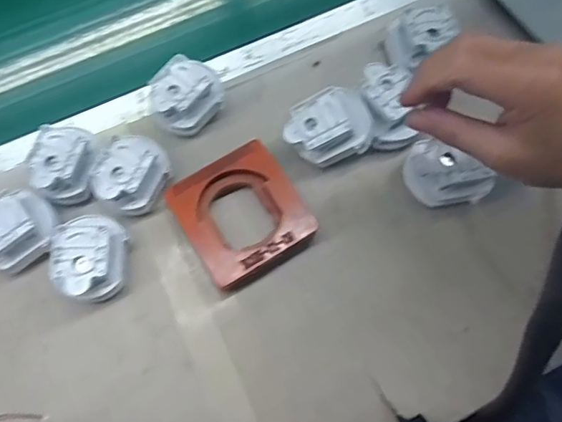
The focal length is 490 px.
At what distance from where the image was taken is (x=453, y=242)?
457 mm

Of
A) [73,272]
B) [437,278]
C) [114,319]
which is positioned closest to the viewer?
[73,272]

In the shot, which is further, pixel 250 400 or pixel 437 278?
pixel 437 278

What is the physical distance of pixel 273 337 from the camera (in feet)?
1.35

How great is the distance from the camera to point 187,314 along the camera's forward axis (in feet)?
1.32

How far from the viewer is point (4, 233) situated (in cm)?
36.8

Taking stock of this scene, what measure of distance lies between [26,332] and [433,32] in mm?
448

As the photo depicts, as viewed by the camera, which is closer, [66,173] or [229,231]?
[66,173]

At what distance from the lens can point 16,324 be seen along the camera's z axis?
39.8cm

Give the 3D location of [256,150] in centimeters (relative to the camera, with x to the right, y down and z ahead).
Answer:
(-2.3, -5.4, 42.9)

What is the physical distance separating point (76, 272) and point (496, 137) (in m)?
0.31

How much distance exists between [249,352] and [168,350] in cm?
6.7

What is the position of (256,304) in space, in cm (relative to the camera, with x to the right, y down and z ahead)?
(-2.3, 7.9, 42.0)

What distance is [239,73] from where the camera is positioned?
488 millimetres

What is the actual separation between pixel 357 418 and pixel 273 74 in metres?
0.32

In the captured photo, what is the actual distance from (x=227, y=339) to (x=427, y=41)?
0.32 meters

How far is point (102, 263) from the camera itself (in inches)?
14.59

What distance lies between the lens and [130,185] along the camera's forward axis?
0.39m

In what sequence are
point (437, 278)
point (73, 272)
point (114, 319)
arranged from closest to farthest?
1. point (73, 272)
2. point (114, 319)
3. point (437, 278)

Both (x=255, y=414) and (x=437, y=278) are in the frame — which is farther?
(x=437, y=278)

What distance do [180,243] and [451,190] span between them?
0.23 meters

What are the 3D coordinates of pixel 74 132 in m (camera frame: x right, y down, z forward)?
(-0.183, -0.069, 0.404)

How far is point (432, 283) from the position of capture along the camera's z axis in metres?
0.45
